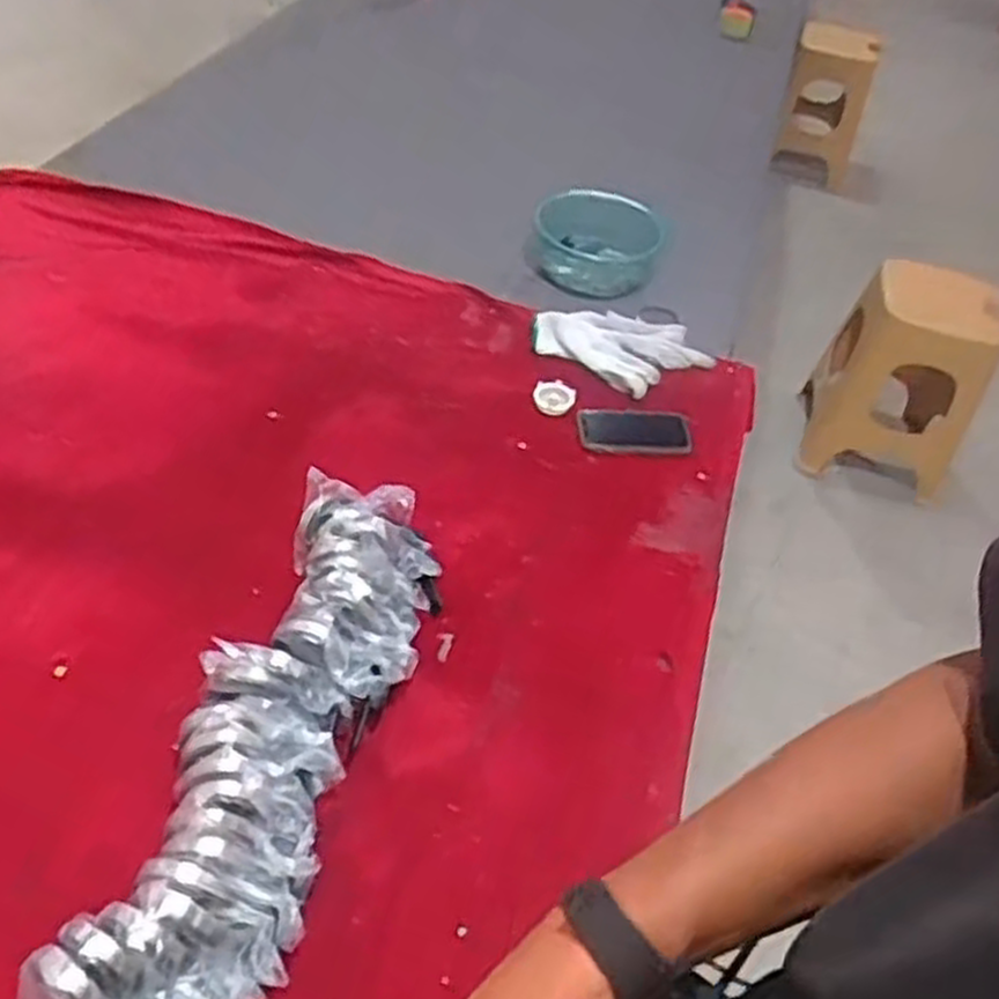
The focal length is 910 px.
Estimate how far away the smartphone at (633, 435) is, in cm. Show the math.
Opposite edges: (578, 431), (691, 434)
Real span across the view ≈ 14.8 cm
Span in pixels = √((691 - 578)² + (434 - 431)²) = 113 px
Depth = focal length × real span / span in pixels = 910 × 14.8 / 113 = 119.2 cm
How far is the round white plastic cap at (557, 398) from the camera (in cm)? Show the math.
Opposite edges: (532, 397), (576, 397)
Real span across the view ≈ 6.1 cm
Span in pixels = 576 - 532 = 44 px
Depth = focal length × real span / span in pixels = 910 × 6.1 / 44 = 126.2 cm
